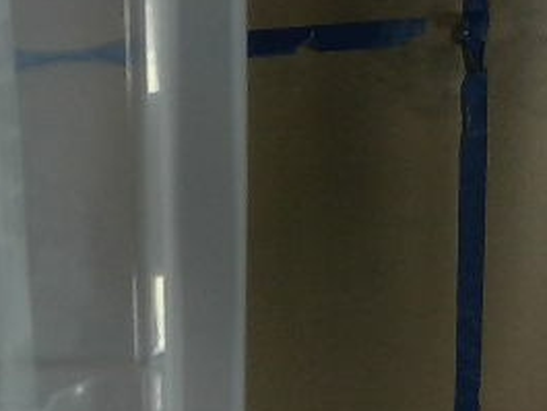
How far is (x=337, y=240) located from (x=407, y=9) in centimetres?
9.1

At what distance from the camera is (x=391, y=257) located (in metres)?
0.378

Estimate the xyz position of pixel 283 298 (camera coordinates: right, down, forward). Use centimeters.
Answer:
(0.4, 3.6, 37.9)

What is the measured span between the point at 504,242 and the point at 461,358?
0.167 feet

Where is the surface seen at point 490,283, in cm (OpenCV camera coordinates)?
(8.3, 3.0, 38.7)

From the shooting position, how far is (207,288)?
22.7 centimetres

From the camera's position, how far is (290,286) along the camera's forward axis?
0.377 m

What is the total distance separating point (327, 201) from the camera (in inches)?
14.43

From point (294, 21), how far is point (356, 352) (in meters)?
0.135

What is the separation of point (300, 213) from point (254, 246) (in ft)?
0.071

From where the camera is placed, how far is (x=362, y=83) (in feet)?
1.153

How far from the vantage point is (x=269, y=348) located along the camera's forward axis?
38.6cm

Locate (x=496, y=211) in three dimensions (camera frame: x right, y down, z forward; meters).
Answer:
(0.084, 0.002, 0.376)

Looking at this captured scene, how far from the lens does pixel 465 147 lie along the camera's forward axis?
0.365 m

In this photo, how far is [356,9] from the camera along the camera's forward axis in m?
0.341

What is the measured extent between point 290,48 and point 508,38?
0.260ft

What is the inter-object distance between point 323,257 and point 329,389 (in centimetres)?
5.7

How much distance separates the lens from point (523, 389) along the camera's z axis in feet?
1.331
